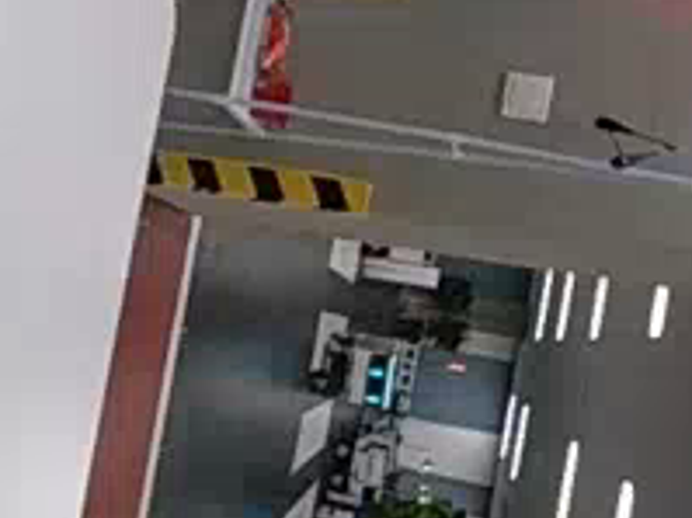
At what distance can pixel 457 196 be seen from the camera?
6.777 ft

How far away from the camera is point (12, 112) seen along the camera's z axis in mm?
396

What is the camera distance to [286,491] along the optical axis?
6.250m

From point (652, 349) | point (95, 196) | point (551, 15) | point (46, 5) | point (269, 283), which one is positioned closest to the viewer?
point (46, 5)

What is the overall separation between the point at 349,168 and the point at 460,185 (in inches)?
11.92

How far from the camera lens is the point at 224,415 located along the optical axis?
13.366 ft

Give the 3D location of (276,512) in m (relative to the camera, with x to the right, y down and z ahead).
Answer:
(-0.576, 2.073, 6.037)

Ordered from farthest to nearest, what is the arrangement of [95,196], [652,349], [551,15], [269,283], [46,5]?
[652,349]
[269,283]
[551,15]
[95,196]
[46,5]

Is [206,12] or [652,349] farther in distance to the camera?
[652,349]

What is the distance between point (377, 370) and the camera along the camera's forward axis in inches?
276.75

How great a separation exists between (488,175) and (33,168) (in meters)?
1.730

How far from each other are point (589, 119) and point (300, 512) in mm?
6053

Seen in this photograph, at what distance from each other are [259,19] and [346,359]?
18.079ft

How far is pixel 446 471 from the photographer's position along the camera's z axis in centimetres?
1198.0

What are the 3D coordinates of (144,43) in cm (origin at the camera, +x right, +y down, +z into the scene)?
(-14.8, -15.8, 54.4)

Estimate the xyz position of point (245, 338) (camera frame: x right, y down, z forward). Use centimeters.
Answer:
(-58.5, 45.8, 426.5)

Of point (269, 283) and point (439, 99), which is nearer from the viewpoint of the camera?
point (439, 99)

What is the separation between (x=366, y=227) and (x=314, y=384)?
4588 millimetres

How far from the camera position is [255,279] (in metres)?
4.292

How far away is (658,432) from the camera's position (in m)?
5.541

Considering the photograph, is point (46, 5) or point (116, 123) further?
point (116, 123)

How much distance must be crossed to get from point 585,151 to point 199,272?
1854 millimetres

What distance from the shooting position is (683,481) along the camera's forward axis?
493.2 cm
